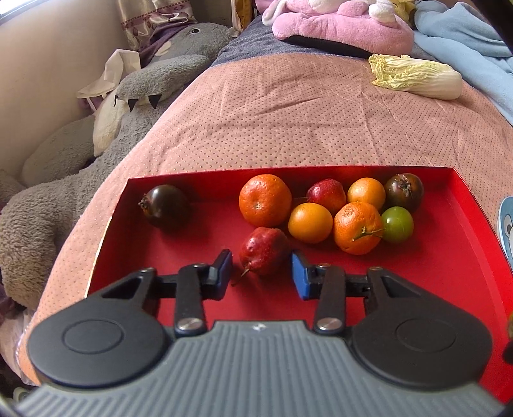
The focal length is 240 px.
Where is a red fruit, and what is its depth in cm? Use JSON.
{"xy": [266, 248], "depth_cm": 14.3}
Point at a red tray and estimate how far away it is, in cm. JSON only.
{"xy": [453, 255], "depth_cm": 16.3}
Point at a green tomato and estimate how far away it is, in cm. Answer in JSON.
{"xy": [398, 220], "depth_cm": 16.1}
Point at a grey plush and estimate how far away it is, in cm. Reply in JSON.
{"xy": [64, 152], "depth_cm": 62.6}
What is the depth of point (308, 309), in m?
0.148
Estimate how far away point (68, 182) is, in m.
0.529
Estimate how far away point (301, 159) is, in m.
0.246
